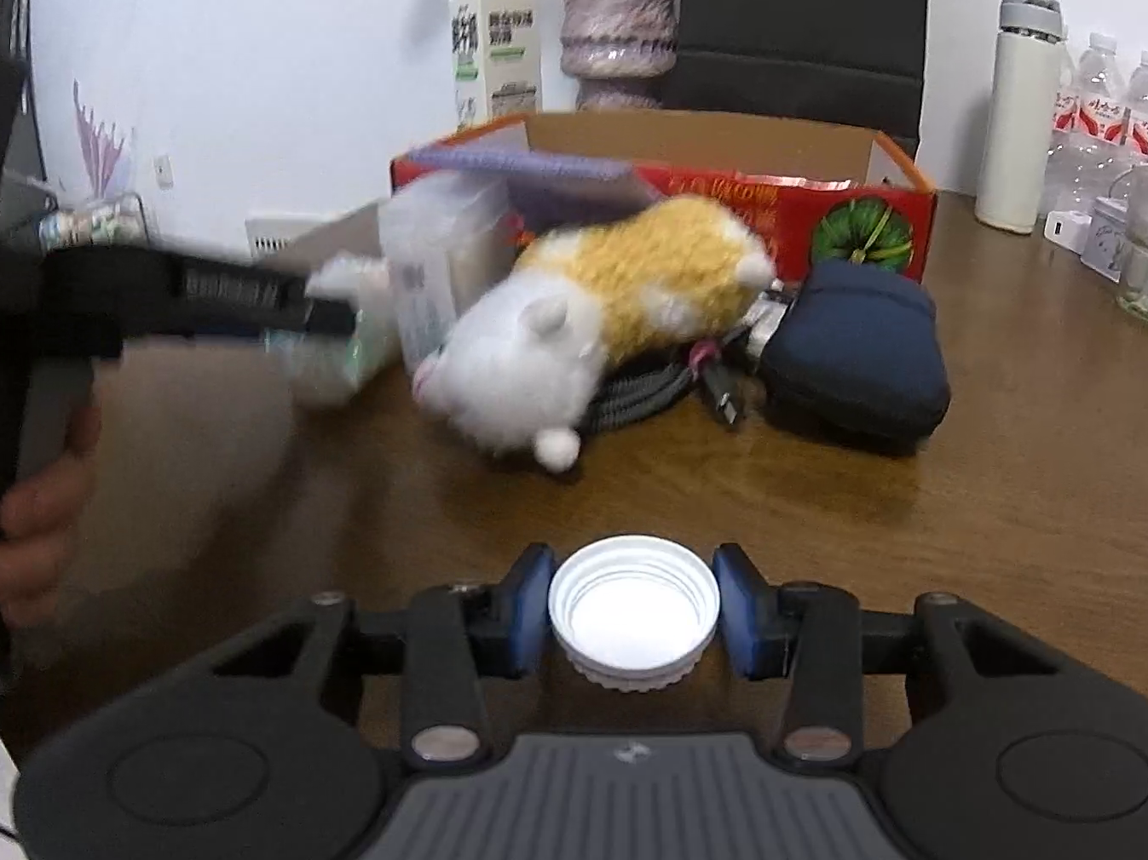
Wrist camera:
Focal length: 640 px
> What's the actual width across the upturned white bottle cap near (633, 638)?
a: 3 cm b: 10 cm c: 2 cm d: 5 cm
a
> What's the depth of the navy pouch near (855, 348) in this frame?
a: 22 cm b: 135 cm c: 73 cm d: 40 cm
a
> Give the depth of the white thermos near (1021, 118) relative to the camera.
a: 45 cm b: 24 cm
a
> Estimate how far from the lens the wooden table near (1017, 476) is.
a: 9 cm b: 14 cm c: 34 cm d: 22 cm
d
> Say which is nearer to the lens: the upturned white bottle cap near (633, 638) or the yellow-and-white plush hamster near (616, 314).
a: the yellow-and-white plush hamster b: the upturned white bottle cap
b
